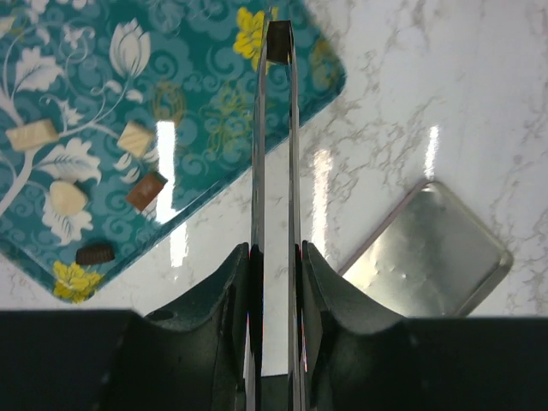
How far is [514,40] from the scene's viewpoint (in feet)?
1.194

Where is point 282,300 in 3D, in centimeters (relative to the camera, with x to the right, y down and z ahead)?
(0.5, 11.4, 40.7)

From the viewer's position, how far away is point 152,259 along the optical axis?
368 millimetres

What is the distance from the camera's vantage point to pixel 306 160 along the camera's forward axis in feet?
1.194

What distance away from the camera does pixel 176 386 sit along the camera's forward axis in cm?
4.6

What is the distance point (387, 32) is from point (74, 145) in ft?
1.085

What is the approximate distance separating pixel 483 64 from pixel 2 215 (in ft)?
1.724

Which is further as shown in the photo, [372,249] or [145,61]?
[372,249]

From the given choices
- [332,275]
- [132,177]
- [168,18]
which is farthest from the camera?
[132,177]

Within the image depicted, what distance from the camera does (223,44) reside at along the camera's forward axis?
1.038ft

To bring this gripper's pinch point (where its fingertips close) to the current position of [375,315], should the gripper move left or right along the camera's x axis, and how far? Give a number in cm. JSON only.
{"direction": "right", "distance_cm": 2.2}

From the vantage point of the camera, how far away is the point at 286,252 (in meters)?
0.390

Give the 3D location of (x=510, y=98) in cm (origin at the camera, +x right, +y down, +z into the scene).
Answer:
(26.6, -12.5, 38.1)

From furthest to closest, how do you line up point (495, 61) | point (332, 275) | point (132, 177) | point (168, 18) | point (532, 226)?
point (532, 226)
point (495, 61)
point (132, 177)
point (168, 18)
point (332, 275)

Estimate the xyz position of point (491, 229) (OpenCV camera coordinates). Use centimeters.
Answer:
(27.1, 3.0, 42.6)

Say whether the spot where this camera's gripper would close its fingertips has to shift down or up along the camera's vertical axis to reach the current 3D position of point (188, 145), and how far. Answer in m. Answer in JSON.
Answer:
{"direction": "up", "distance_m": 0.080}

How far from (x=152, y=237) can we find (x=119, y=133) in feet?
0.363

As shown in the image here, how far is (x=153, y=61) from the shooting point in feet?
1.020

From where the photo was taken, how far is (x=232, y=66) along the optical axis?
32.3 cm

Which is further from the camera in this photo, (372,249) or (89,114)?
(372,249)

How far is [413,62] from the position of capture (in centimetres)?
35.3

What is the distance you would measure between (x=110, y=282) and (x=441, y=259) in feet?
1.301

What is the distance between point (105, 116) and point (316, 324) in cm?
31.8

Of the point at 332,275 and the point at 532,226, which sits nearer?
the point at 332,275

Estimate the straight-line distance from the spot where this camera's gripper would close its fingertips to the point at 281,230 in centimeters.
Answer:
23.3

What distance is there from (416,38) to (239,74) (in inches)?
7.45

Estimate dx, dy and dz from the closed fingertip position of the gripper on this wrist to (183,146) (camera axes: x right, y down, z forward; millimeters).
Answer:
(-94, -79, 187)
